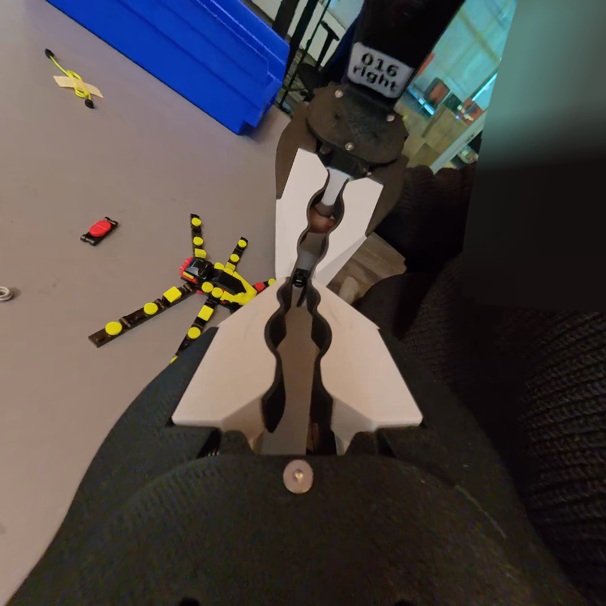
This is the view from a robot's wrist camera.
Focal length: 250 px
Input: Guess how far the spot at pixel (573, 339) is from the lens. Measure in centimetres.
Output: 13.4 centimeters
Input: distance from camera to the spot at pixel (208, 405), in centimetres?
Output: 6.8 centimeters
Input: Which is the far one, the spot at pixel (462, 98) or the spot at pixel (362, 434)?
Output: the spot at pixel (462, 98)
Input: I want to know how far the spot at pixel (208, 405) is from the spot at pixel (431, 104). Measure in centimetres.
Output: 606.1 centimeters
Input: If I'm looking through this camera, how far away is the spot at pixel (414, 157), in centimetres?
Output: 373.0 centimeters
Input: depth of the spot at pixel (66, 425)
Measure in centimetres.
Output: 12.6 centimeters
